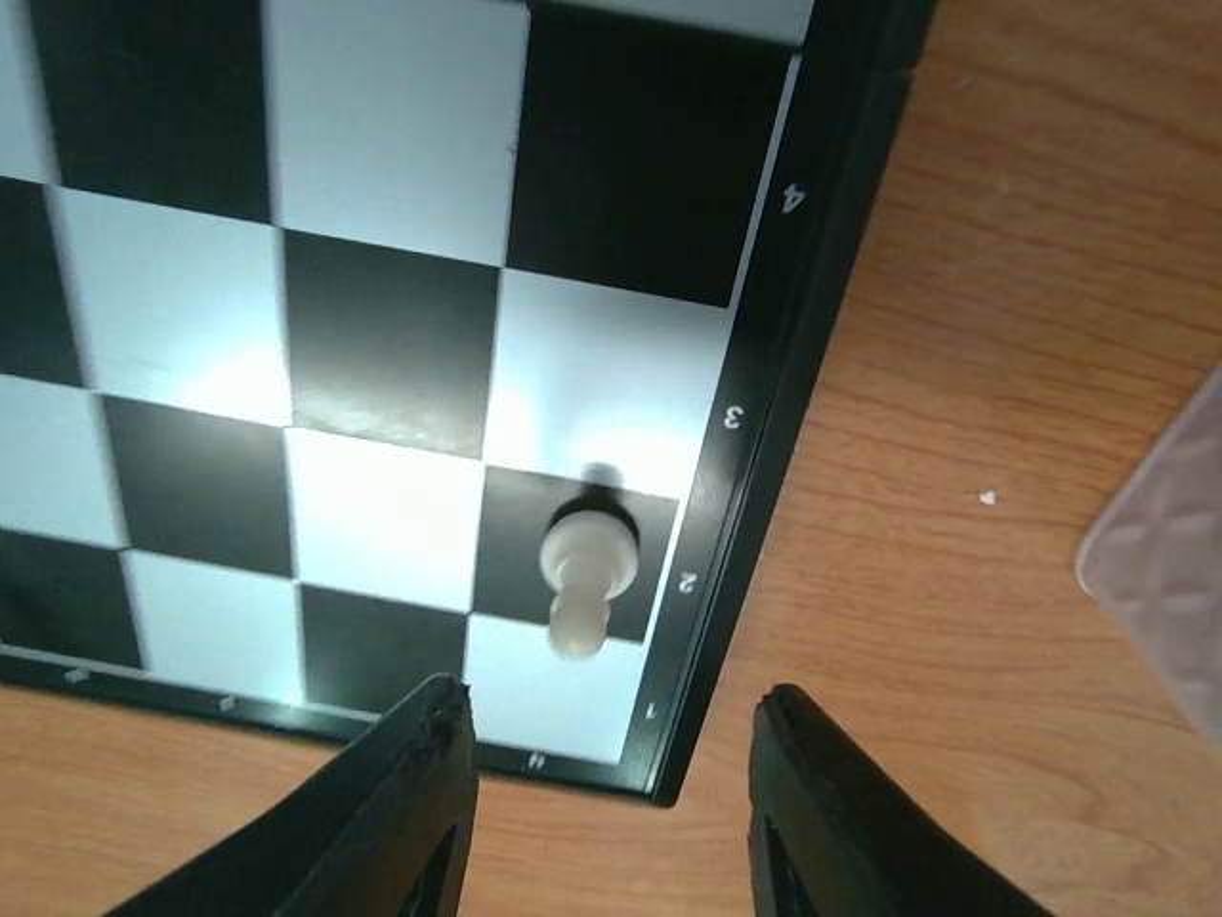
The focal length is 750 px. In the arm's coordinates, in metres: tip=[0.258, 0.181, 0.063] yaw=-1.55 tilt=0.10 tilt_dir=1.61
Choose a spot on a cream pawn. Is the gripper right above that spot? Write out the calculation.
Cream pawn: at (587, 566)
Going straight down, the gripper lands at: (638, 580)
Gap right in the image ≈ -0.008 m
Gap up in the image ≈ 0.005 m
Image right, in the arm's axes = (cos(yaw), sin(yaw)) = (cos(-1.55), sin(-1.55)) = (0.021, -1.000)
Image up, in the arm's axes = (-sin(yaw), cos(yaw)) = (1.000, 0.021)
Move = gap right × image right + gap up × image up = -0.008 × (0.021, -1.000) + 0.005 × (1.000, 0.021) = (0.005, 0.008) m
Goal = tip + move = (0.258, 0.181) + (0.005, 0.008) = (0.263, 0.189) m
Distance to move = √(0.005² + 0.008²) = 0.009 m
Lined up (within 0.02 m)? 0.009 < 0.02, so yes
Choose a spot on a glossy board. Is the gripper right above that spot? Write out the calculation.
Glossy board: at (384, 172)
Going straight down, the gripper lands at: (638, 580)
Gap right in the image ≈ -0.034 m
Gap up in the image ≈ 0.062 m
Image right, in the arm's axes = (cos(yaw), sin(yaw)) = (cos(-1.55), sin(-1.55)) = (0.021, -1.000)
Image up, in the arm's axes = (-sin(yaw), cos(yaw)) = (1.000, 0.021)
Move = gap right × image right + gap up × image up = -0.034 × (0.021, -1.000) + 0.062 × (1.000, 0.021) = (0.061, 0.035) m
Goal = tip + move = (0.258, 0.181) + (0.061, 0.035) = (0.319, 0.216) m
Distance to move = √(0.061² + 0.035²) = 0.070 m
Lined up (within 0.02 m)? 0.070 ≥ 0.02, so no
